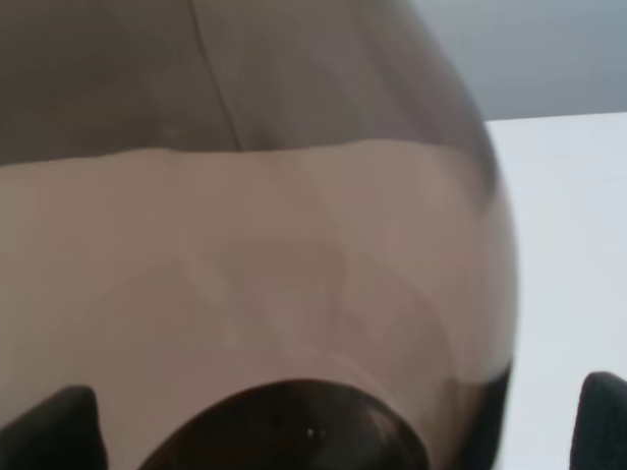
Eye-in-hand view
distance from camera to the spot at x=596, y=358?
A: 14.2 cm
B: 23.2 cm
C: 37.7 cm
B: 23.2 cm
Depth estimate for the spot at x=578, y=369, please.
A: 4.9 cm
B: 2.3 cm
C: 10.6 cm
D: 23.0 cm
D: 23.0 cm
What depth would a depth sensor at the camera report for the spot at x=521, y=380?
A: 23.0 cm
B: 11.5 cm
A: 23.0 cm
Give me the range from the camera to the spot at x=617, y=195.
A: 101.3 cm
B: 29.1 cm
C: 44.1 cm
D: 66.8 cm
B: 29.1 cm
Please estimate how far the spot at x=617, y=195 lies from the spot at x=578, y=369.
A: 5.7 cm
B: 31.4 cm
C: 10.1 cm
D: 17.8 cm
C: 10.1 cm
